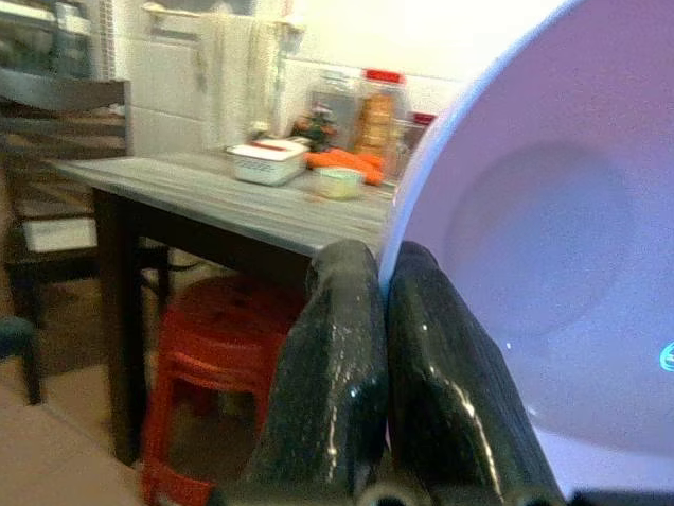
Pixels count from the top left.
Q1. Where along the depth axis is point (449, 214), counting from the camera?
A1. 11.5 centimeters.

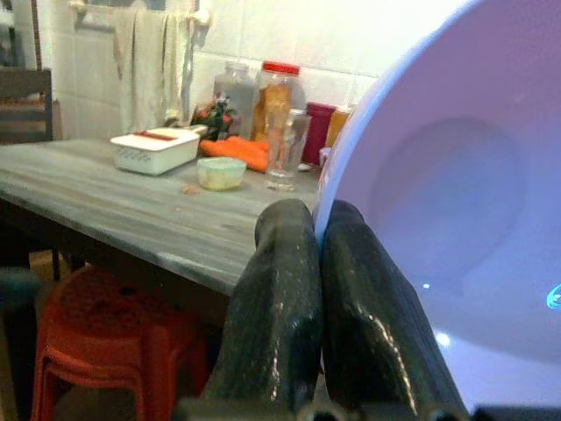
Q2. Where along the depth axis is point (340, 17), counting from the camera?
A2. 89.5 centimeters.

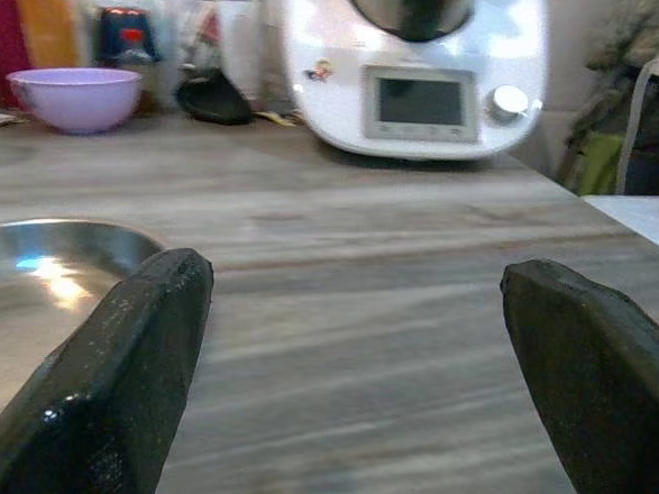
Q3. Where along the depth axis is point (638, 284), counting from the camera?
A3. 28.8 centimeters.

